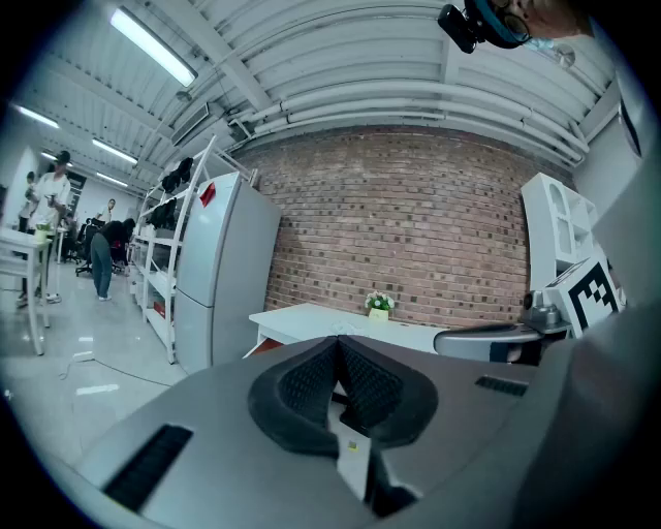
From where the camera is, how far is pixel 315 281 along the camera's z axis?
3.928ft

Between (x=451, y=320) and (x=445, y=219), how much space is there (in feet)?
2.375

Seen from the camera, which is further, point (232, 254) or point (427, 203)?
point (427, 203)

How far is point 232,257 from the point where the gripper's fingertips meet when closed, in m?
1.008

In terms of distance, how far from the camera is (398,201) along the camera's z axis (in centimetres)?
108.8

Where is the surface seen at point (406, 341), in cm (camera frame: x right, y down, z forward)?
(34.8, 36.8, 63.7)

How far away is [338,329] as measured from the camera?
619mm

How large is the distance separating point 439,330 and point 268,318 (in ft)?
3.328

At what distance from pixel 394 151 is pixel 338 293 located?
4.291 feet

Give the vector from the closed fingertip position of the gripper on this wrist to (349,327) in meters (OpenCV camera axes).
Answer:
(0.065, 0.203, 0.479)

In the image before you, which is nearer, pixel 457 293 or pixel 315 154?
pixel 457 293

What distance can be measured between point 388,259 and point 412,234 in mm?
257

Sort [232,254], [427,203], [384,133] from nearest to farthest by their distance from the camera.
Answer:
[232,254] < [427,203] < [384,133]

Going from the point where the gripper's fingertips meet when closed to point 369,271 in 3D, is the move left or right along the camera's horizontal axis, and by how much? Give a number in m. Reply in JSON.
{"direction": "right", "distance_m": 0.262}

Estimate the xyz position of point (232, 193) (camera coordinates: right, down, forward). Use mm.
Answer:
(-592, -414, 803)

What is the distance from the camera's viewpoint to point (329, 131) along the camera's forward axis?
1.363 metres

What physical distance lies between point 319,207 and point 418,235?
812 mm

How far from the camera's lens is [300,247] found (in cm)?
127.2

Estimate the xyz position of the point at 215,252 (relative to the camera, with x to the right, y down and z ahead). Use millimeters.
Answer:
(-660, -56, 767)

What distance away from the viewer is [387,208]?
110.5 cm

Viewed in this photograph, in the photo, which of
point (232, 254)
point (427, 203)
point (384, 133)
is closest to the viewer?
point (232, 254)

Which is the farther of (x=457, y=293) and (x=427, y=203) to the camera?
(x=427, y=203)

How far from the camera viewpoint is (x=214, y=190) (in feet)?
2.732

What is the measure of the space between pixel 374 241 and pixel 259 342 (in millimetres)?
960

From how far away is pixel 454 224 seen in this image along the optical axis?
949 mm

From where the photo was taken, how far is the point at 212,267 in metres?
0.761

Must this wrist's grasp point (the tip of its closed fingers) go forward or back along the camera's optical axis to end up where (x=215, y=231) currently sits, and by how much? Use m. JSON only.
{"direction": "forward", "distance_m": 0.673}
